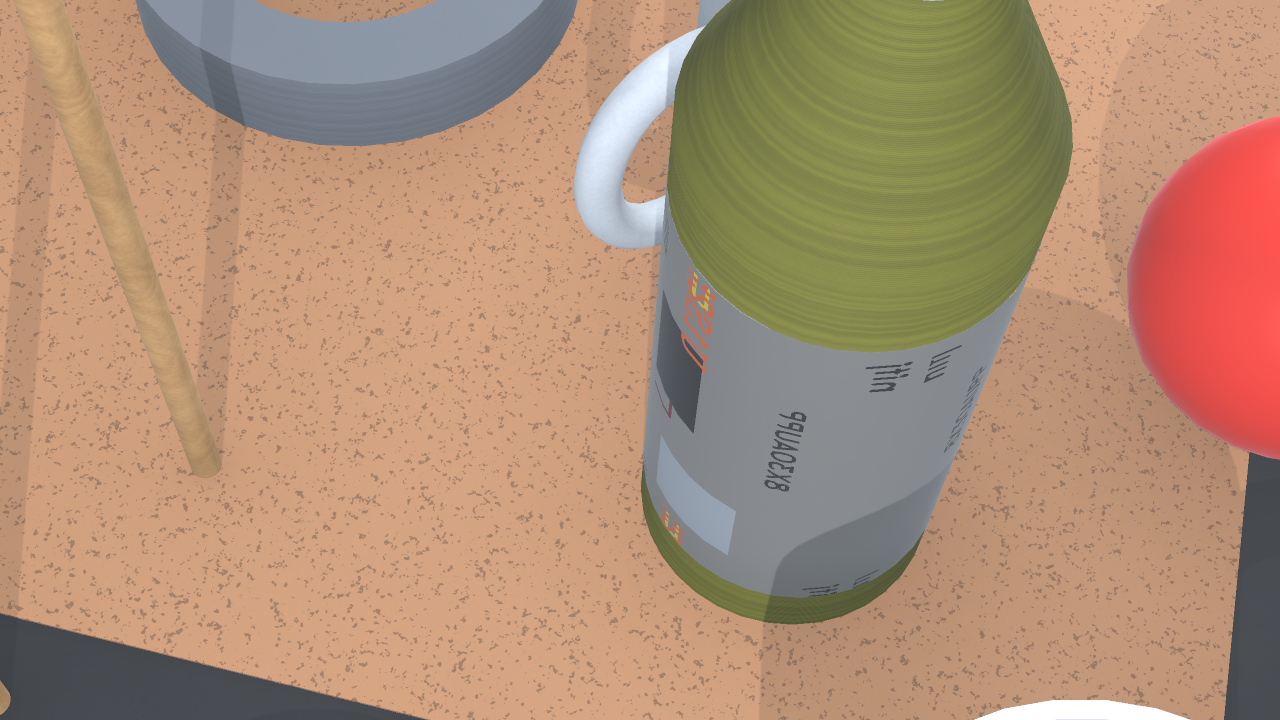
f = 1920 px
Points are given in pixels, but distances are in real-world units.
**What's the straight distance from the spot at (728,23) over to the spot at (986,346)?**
2.8 inches

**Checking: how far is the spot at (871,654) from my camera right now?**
15.7 inches

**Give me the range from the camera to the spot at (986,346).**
12.5 inches

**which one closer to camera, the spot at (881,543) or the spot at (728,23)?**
the spot at (728,23)

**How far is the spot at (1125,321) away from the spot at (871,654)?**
4.1 inches

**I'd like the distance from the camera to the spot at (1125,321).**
17.3 inches

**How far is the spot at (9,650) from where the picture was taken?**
15.5 inches

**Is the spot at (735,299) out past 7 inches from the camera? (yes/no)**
yes

